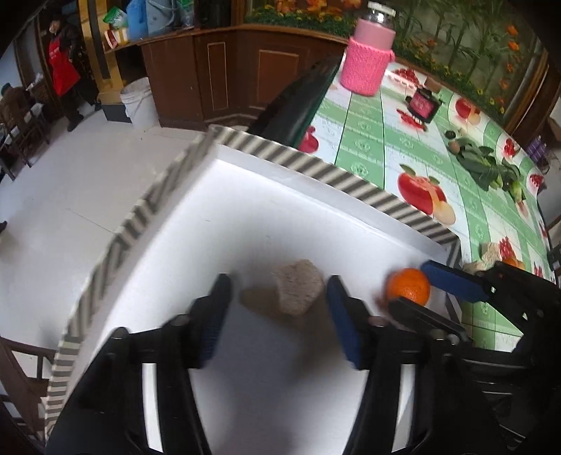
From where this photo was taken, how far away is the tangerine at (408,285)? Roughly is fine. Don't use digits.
Twelve centimetres
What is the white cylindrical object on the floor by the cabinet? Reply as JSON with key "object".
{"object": "bucket"}
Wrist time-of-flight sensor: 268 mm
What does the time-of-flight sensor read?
The time-of-flight sensor reads 268 mm.
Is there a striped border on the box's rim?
Yes, there is.
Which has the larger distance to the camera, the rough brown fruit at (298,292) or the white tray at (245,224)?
The white tray
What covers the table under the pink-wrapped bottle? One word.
Tablecloth
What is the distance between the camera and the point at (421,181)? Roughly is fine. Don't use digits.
Twenty-two centimetres
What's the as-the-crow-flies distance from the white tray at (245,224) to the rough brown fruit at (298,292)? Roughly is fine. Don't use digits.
Six centimetres
